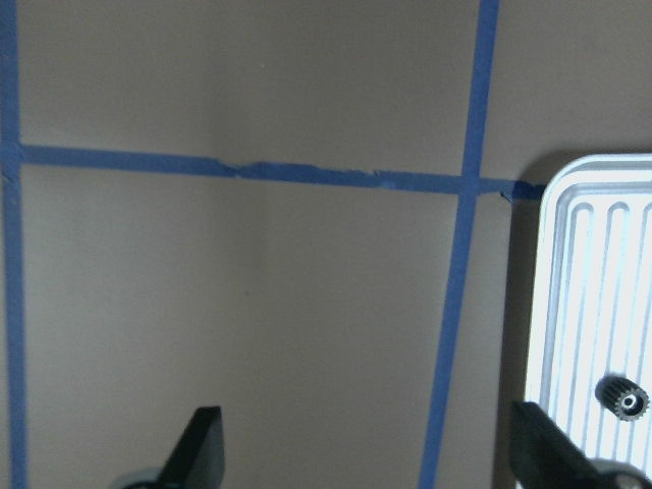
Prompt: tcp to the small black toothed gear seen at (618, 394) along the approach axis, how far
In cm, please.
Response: Roughly 10.8 centimetres ahead of the tips.

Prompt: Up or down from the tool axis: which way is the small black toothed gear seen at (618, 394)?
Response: It's down in the gripper's frame.

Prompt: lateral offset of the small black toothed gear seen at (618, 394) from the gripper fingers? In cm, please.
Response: Maybe 15.5 centimetres right.

